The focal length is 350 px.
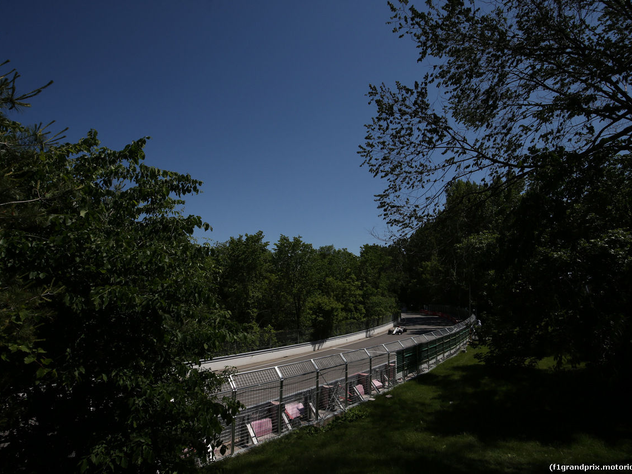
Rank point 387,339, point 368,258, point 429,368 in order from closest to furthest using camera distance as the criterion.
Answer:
point 429,368 → point 387,339 → point 368,258

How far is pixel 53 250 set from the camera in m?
3.72

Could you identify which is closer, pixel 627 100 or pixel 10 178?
pixel 10 178

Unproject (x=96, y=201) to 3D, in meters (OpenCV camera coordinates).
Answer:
(-3.05, -0.49, 5.03)

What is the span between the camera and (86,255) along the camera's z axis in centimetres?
392

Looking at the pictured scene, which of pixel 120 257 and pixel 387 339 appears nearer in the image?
pixel 120 257

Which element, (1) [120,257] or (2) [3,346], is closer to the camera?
(2) [3,346]

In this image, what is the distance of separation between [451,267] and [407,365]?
7.60 meters

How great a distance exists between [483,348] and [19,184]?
27.0m

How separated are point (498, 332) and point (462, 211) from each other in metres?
7.73

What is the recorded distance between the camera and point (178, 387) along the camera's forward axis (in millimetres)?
3951

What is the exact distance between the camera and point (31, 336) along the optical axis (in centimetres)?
317

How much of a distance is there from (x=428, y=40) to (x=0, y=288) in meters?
8.36

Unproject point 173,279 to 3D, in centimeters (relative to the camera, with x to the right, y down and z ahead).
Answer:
(-190, 57, 479)

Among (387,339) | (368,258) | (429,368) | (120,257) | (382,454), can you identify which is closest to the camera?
(120,257)

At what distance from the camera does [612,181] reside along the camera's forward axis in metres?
7.02

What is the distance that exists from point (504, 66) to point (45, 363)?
8.91 meters

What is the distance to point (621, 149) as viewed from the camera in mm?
5950

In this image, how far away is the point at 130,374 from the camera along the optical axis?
3.78 m

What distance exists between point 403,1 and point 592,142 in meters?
4.66

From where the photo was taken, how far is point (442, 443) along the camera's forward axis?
865 centimetres

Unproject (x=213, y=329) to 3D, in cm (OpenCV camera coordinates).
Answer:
(-123, 112, 432)

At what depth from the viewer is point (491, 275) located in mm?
12495
